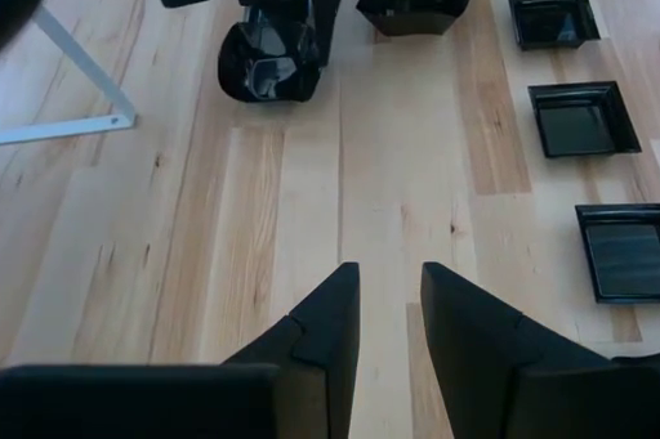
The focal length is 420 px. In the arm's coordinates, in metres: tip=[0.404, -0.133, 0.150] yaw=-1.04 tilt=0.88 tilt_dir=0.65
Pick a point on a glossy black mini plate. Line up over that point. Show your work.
Glossy black mini plate: at (642, 254)
Spot straight below the gripper: (411, 375)
Error right in the picture ≈ 0.147 m
Error up in the picture ≈ 0.066 m
Picture right, in the arm's axes = (cos(yaw), sin(yaw)) = (cos(-1.04), sin(-1.04)) = (0.506, -0.862)
Picture up, in the arm's axes = (-sin(yaw), cos(yaw)) = (0.862, 0.506)
Move = error right * picture right + error up * picture up = 0.147 * (0.506, -0.862) + 0.066 * (0.862, 0.506) = (0.131, -0.093) m
New position = tip + move = (0.404, -0.133) + (0.131, -0.093) = (0.535, -0.226) m
Length of the move = sqrt(0.131^2 + (-0.093)^2) = 0.161 m
Lined up already (within 0.02 m)? 0.161 >= 0.02, so no
